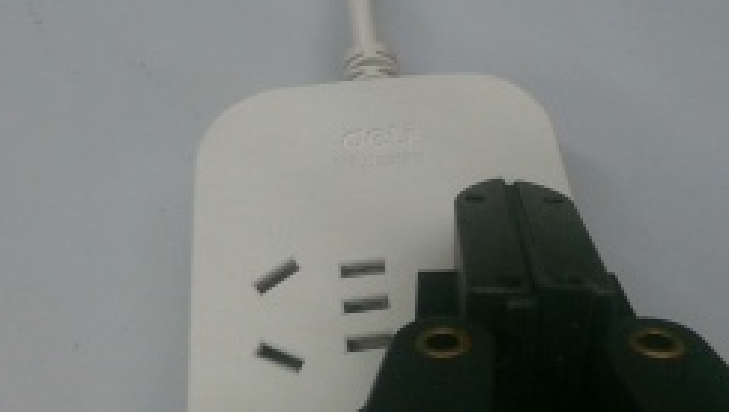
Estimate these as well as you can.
<question>How far is the strip seen at (312, 240) located from pixel (171, 150)? A rough figure will do.</question>
<answer>Just about 0.06 meters.</answer>
<question>How far is pixel (539, 58) located from pixel (467, 91)? A rough figure will do.</question>
<answer>Just about 0.05 meters.</answer>
<question>How far is pixel (554, 67) located from pixel (467, 111)? A rough figure will do.</question>
<answer>Just about 0.06 meters.</answer>
